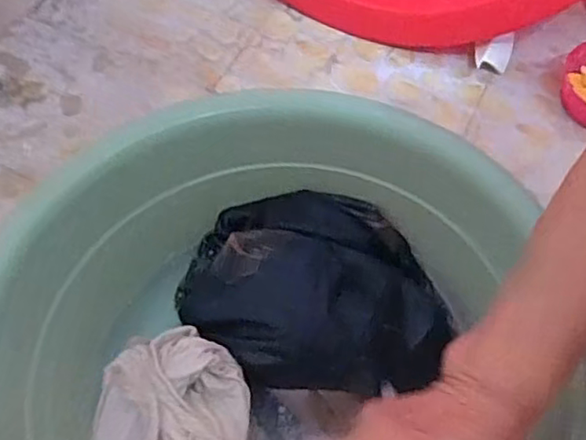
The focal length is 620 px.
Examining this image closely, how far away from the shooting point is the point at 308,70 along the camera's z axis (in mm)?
802

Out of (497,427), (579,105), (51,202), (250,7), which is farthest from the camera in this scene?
(250,7)

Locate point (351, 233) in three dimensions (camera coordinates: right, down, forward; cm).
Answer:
(5.4, 1.3, 57.3)

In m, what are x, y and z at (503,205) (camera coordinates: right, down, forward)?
(0.178, -0.012, 0.518)

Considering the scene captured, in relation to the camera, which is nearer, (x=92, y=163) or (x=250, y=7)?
(x=92, y=163)

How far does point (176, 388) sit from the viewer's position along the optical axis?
20.62 inches

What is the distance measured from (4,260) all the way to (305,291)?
23.6 cm

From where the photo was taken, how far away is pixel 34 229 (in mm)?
501

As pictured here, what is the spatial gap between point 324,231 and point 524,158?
302 mm

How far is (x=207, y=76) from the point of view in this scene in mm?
805

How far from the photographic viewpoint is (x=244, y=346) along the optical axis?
53.6cm

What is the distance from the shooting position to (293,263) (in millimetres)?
555

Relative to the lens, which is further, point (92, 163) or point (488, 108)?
point (488, 108)

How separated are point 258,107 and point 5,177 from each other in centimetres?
34.1

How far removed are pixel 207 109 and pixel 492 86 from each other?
40.5cm

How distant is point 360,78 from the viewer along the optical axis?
2.609 feet

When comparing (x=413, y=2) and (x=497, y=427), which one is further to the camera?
(x=413, y=2)

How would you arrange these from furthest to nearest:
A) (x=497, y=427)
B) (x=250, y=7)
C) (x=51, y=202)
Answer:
(x=250, y=7) → (x=51, y=202) → (x=497, y=427)

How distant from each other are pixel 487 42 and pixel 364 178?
320mm

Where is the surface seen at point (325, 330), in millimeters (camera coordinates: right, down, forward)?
(29, 96, 535)

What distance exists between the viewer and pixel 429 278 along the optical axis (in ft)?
1.918

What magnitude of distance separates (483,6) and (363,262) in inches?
14.37

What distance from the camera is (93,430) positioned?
517 millimetres
